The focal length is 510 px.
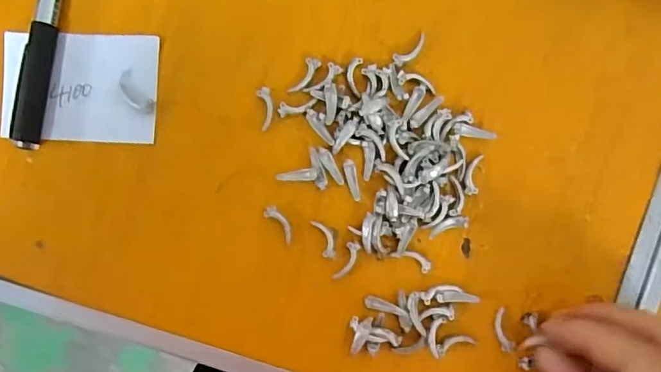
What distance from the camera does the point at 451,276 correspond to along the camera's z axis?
248 mm

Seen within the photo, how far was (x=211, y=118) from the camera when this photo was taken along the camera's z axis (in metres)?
0.247

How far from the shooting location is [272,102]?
24.4 cm

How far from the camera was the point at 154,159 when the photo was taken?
0.809ft

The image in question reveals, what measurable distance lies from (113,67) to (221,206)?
84 mm

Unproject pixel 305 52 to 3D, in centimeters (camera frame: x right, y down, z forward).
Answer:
(-1.3, -6.6, 25.0)

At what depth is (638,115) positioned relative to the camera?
24.4 centimetres

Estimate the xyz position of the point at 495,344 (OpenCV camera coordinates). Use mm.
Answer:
(80, 77, 246)

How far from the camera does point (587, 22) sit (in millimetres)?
245

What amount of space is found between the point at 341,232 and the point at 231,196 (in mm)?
57

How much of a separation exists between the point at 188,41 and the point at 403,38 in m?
0.105

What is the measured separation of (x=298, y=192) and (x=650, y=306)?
178 millimetres

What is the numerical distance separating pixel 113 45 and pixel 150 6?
0.026 metres

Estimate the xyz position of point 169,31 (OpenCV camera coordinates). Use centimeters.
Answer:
(-7.8, -7.5, 24.7)

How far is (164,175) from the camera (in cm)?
24.7

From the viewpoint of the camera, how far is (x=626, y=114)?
0.802 ft

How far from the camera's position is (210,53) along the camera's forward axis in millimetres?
247

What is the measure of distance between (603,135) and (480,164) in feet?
0.199
